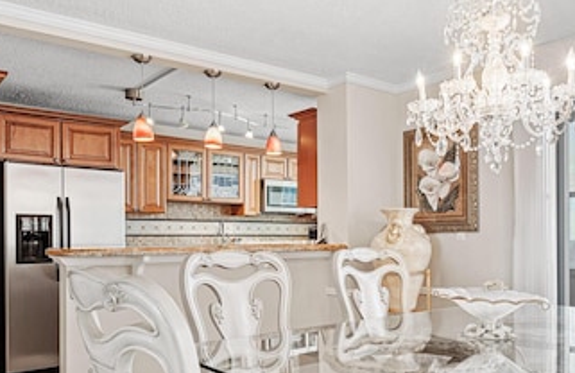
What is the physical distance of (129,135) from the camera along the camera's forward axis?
6.46 metres

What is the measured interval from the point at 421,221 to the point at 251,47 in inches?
74.5

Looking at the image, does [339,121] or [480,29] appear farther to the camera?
[339,121]

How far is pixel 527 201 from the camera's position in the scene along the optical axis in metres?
3.83

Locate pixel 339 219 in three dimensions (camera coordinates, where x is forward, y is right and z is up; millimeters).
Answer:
(4705, 441, -280)

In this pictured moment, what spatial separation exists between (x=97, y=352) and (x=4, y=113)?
15.1 feet

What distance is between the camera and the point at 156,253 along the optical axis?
354 cm

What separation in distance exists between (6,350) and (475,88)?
414 cm

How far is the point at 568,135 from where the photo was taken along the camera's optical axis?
3846mm

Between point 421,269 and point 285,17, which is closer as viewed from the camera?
point 285,17

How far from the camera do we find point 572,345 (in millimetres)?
1900

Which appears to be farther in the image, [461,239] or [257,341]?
[461,239]

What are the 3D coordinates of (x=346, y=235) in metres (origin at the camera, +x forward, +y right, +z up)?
(4.63, 0.49, -0.41)

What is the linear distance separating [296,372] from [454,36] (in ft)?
7.76

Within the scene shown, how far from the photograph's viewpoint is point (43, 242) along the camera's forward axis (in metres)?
4.96

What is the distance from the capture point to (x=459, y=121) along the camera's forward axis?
2.49m

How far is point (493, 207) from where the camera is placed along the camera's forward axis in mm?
4090

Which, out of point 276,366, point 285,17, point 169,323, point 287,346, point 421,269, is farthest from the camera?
point 421,269

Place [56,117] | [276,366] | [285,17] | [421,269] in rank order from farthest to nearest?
[56,117], [421,269], [285,17], [276,366]

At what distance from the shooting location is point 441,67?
439 cm

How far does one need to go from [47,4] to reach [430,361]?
2907 millimetres

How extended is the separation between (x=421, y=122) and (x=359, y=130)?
84.4 inches

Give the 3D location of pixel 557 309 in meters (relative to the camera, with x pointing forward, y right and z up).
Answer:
(2.78, 1.39, -0.63)
